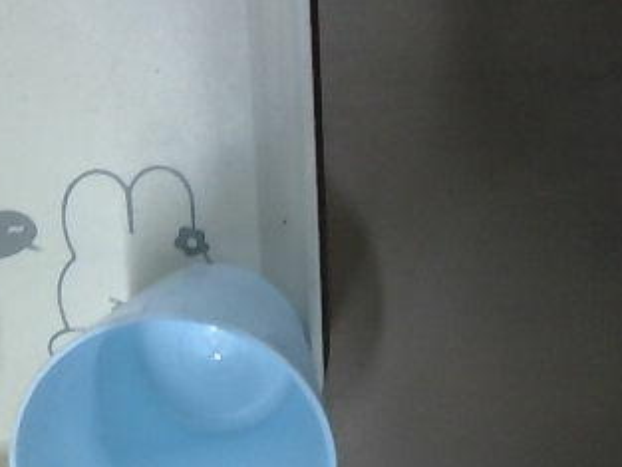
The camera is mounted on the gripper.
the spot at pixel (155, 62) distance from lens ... 27.6cm.
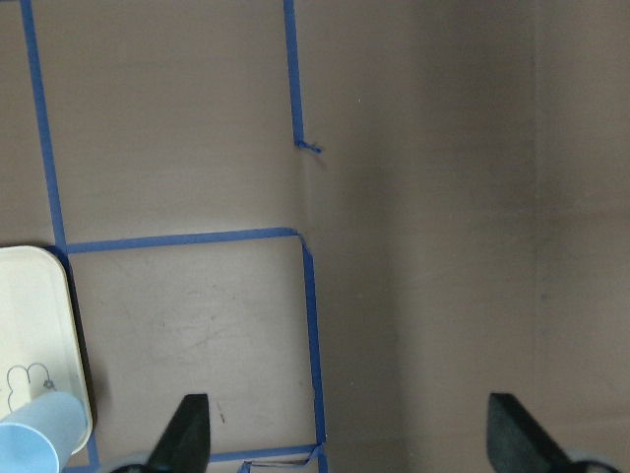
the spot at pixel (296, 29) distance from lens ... 43.1cm.
